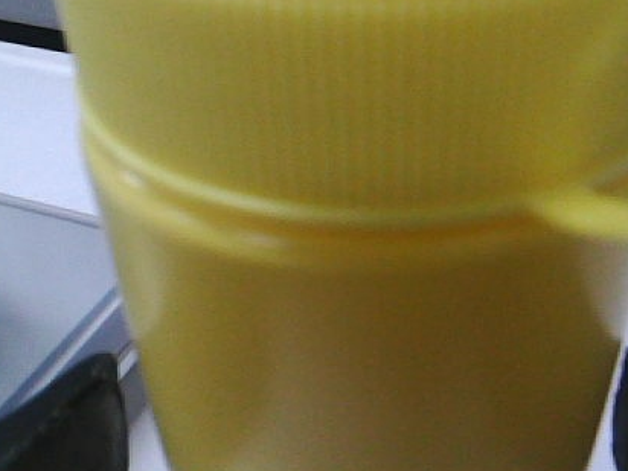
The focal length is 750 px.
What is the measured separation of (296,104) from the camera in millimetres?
67

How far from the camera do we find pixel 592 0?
0.07 m

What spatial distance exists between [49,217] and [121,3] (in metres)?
0.18

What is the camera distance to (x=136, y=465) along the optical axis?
214mm

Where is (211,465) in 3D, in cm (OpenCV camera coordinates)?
(-1.3, 2.8, 9.6)

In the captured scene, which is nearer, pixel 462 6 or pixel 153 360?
pixel 462 6

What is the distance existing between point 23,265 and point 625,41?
190 millimetres

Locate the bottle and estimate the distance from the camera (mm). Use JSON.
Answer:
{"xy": [374, 237], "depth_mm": 71}

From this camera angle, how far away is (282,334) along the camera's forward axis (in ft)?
0.25

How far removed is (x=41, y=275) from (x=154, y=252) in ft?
0.52

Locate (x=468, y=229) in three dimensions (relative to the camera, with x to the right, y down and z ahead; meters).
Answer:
(0.015, -0.001, 0.073)

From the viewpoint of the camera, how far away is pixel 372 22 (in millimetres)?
65

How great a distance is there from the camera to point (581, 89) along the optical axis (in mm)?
76

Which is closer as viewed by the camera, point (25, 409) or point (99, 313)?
point (25, 409)

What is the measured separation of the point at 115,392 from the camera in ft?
0.37

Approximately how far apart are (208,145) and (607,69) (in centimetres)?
4.4

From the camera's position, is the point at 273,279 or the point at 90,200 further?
the point at 90,200

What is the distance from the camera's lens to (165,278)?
7.9 cm
